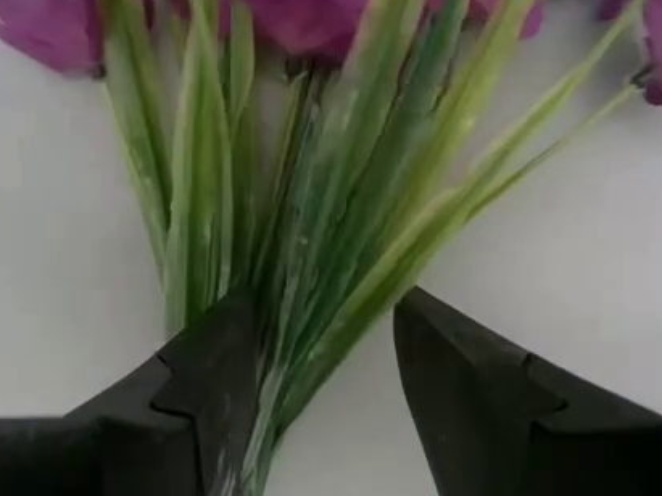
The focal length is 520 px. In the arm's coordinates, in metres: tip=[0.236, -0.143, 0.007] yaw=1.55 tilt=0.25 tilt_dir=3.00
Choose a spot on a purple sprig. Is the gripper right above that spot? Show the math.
Purple sprig: pixel (302, 171)
Going straight down, the gripper lands at: (324, 304)
Offset right in the picture ≈ -0.005 m
Offset up in the picture ≈ 0.029 m
Picture right, in the arm's axes = (cos(yaw), sin(yaw)) = (cos(1.55), sin(1.55)) = (0.021, 1.000)
Picture up, in the arm's axes = (-sin(yaw), cos(yaw)) = (-1.000, 0.021)
Move = offset right * picture right + offset up * picture up = -0.005 * (0.021, 1.000) + 0.029 * (-1.000, 0.021) = (-0.029, -0.004) m
Target = tip + move = (0.236, -0.143) + (-0.029, -0.004) = (0.207, -0.147) m
Length of the move = sqrt((-0.029)^2 + (-0.004)^2) = 0.029 m
Lined up (within 0.02 m)? 0.029 >= 0.02, so no
